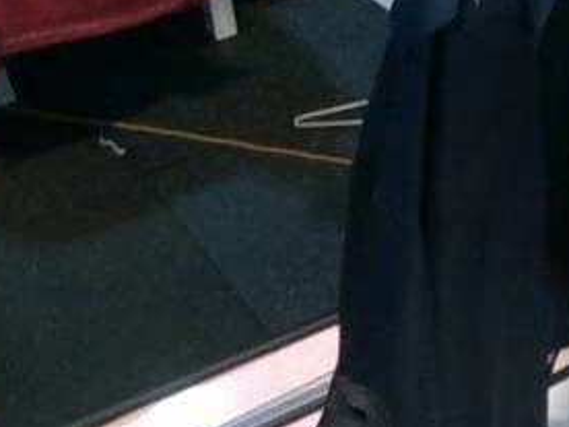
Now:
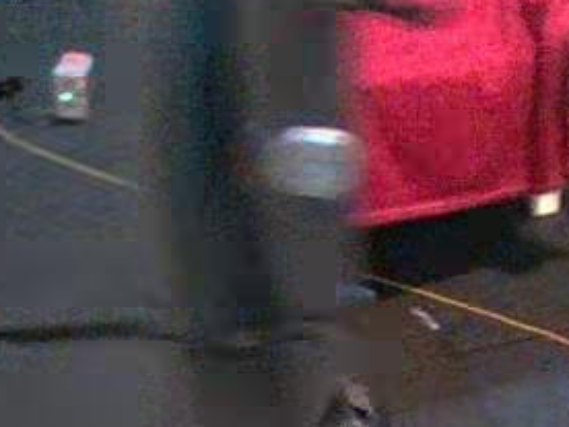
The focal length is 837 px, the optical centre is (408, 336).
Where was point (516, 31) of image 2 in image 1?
out of view
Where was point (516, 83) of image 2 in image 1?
out of view
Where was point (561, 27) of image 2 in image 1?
out of view
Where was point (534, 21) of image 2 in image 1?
out of view
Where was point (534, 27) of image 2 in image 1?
out of view
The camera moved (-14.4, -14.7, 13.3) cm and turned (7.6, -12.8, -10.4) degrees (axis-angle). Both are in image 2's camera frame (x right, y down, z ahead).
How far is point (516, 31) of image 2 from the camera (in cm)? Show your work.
Same point in image 1: out of view, so can't triangulate
Depth ~ 113.8 cm
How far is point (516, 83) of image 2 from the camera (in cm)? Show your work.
Same point in image 1: out of view, so can't triangulate
Depth ~ 114.0 cm
